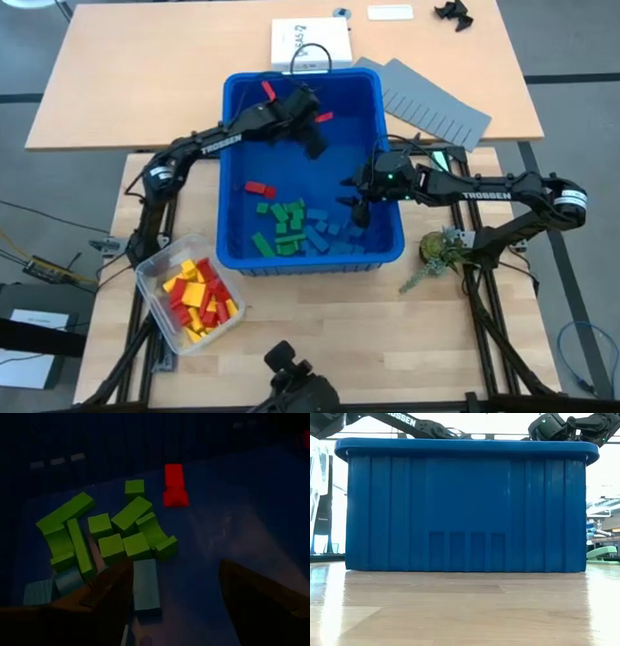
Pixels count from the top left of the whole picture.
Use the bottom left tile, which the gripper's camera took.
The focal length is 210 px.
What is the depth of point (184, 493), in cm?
34.9
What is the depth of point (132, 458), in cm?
36.6
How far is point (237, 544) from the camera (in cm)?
29.9
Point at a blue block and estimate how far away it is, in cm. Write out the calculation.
Position in the image: (145, 582)
Edge pixels: (143, 560), (147, 612)
Span in the image = √((147 - 143)² + (612 - 560)²) = 52 px
True span ≈ 6.0 cm
Distance from the camera = focal length × true span / span in the image = 210 × 6.0 / 52 = 24.2 cm
